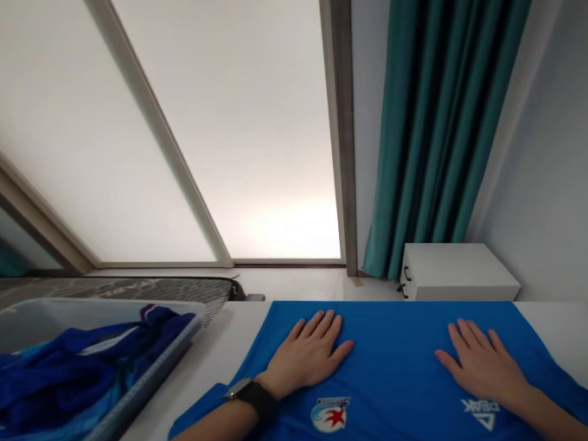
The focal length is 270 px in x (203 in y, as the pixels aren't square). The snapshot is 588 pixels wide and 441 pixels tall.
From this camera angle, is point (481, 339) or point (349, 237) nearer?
point (481, 339)

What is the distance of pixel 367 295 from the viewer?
1.555 metres

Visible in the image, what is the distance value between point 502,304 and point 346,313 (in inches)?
12.69

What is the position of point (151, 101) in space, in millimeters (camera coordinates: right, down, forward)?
(-539, -631, 1434)

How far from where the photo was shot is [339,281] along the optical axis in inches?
70.11

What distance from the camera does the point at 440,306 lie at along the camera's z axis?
473 mm

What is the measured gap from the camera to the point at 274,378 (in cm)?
34.6

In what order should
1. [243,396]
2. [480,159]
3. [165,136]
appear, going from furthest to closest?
[165,136] > [480,159] > [243,396]

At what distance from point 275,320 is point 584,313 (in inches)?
25.92

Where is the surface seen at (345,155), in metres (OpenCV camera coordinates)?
(0.234, -0.384, 1.256)

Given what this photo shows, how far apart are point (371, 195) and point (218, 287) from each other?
0.805 m

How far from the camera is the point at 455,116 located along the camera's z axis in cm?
93.3

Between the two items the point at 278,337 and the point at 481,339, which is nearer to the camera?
the point at 481,339

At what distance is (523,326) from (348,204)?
1120mm

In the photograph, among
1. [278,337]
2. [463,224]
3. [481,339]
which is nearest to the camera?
[481,339]

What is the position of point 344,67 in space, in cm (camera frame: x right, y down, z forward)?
(19.4, -73.4, 107.2)

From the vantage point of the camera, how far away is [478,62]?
828mm

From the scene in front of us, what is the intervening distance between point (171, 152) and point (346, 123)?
0.860 meters

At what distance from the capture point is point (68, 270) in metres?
2.501

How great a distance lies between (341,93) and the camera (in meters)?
1.120

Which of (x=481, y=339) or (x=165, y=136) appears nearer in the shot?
(x=481, y=339)

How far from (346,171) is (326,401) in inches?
45.74

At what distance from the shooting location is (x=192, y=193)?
67.76 inches
